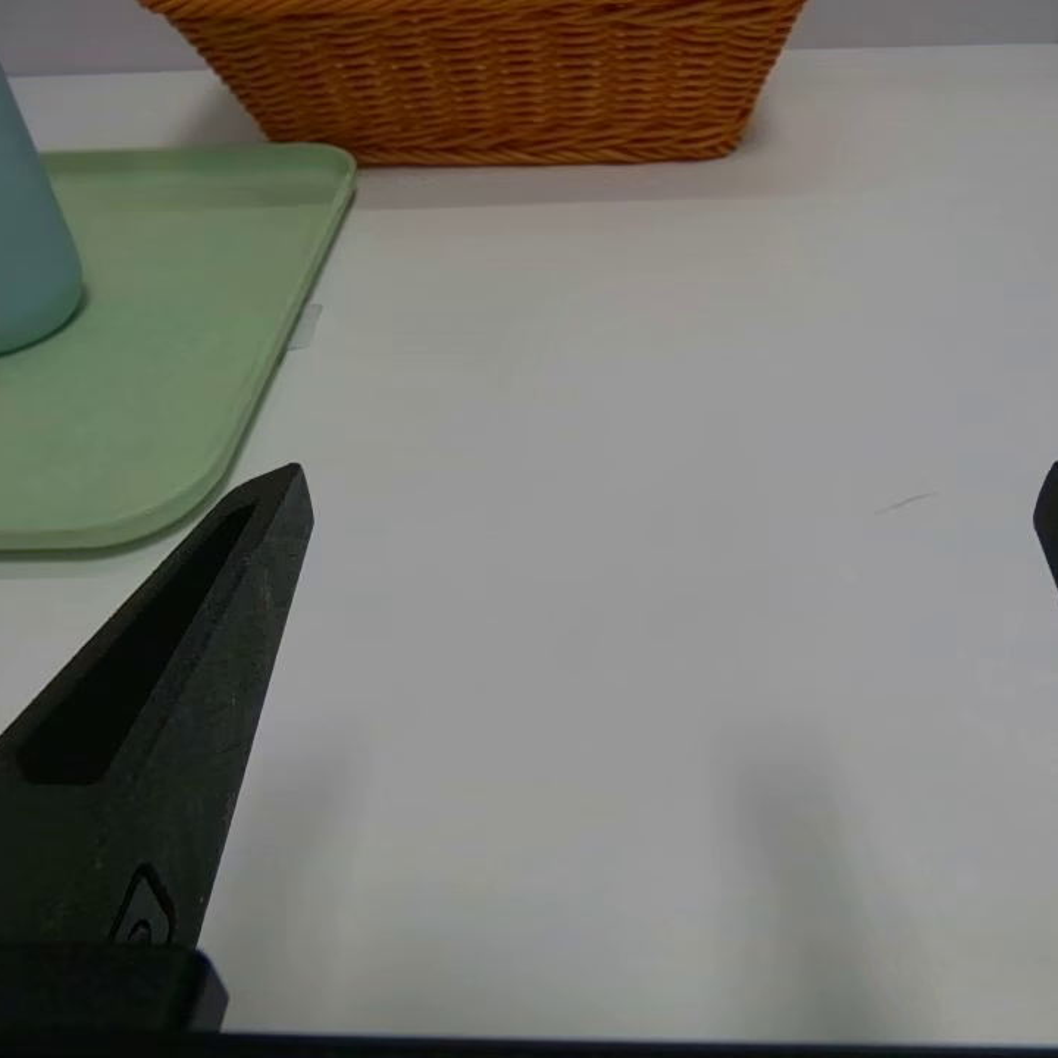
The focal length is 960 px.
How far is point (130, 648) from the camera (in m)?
0.087
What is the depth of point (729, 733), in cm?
21.8
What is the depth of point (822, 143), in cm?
46.4
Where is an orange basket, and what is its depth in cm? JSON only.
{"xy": [420, 83], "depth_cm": 41.6}
